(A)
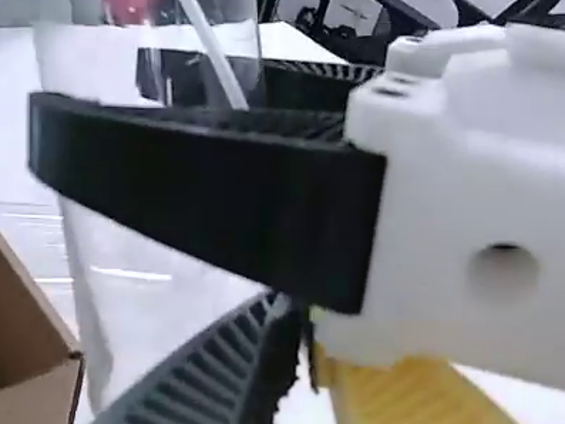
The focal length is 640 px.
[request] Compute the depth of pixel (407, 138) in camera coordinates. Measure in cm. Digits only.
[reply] 9.0
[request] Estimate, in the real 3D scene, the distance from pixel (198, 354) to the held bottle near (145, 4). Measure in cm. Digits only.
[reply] 6.0
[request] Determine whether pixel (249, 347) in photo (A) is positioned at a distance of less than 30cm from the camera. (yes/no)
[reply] yes
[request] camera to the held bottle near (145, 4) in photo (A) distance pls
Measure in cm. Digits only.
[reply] 11.3
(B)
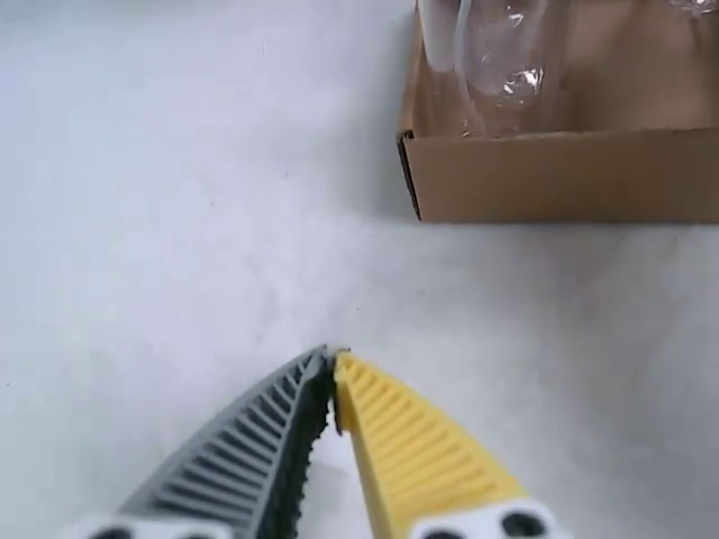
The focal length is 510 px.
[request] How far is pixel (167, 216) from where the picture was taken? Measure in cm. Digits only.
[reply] 24.0
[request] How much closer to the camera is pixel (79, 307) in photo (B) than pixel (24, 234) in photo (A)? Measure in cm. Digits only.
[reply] 12.4
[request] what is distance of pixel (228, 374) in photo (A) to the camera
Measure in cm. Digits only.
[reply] 10.2
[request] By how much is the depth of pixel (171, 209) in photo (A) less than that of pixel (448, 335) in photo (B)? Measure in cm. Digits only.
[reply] 7.5
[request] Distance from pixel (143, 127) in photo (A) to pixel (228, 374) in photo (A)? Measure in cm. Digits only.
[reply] 4.0
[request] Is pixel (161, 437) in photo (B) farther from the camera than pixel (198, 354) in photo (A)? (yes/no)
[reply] yes
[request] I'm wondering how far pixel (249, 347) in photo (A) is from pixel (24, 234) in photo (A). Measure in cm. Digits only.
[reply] 27.7
